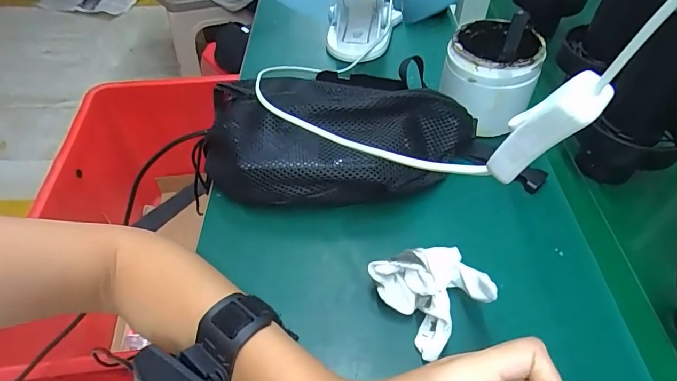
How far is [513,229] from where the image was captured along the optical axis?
0.386 meters

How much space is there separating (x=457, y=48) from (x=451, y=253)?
20.8 centimetres

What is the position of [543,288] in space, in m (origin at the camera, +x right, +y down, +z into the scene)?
(0.182, 0.087, 0.373)

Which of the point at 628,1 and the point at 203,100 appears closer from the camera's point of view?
the point at 628,1

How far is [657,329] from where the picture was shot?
0.351m

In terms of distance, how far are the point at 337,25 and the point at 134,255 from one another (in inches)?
16.56

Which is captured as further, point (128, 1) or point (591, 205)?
point (128, 1)

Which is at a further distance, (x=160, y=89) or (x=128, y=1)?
(x=128, y=1)

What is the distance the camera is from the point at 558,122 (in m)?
0.160

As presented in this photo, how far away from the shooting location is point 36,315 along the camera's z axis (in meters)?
0.275

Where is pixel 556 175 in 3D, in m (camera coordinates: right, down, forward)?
(0.217, -0.015, 0.419)

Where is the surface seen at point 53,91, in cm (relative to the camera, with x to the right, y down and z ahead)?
(-104.9, -36.4, 154.3)

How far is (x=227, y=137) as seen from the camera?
387 mm

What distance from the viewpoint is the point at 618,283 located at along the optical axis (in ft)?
1.224

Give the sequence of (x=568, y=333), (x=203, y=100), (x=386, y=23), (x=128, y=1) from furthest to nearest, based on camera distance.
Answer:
(x=128, y=1) → (x=203, y=100) → (x=386, y=23) → (x=568, y=333)

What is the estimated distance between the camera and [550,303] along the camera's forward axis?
368mm

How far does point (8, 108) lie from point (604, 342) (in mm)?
1865

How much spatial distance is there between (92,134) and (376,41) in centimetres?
58.2

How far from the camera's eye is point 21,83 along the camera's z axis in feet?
5.108

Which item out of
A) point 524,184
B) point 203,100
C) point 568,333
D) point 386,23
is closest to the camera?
point 568,333

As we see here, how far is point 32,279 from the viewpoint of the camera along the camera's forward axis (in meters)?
0.257

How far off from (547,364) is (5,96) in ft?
6.254

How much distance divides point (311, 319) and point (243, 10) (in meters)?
1.103
